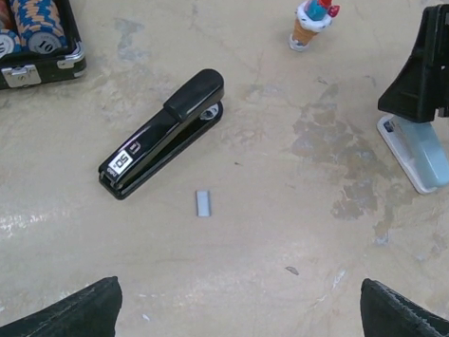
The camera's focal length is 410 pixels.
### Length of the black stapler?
Around 14.9 centimetres long.

